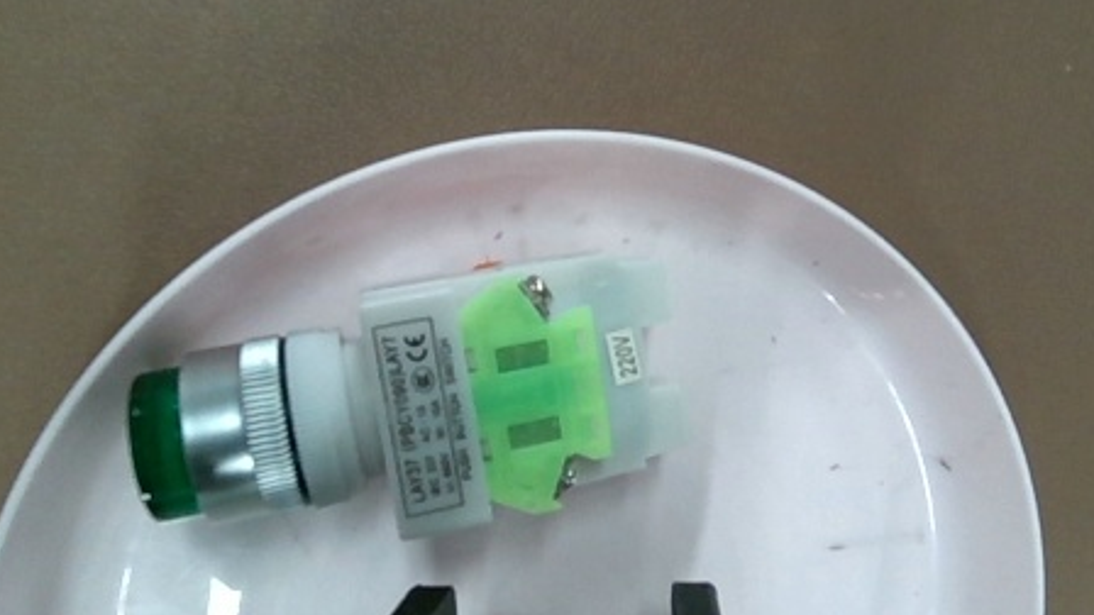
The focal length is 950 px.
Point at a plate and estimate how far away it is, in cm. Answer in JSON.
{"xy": [846, 486], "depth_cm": 18.7}
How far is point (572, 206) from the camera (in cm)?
16.5
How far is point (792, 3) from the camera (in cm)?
17.8
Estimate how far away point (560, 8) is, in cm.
16.7
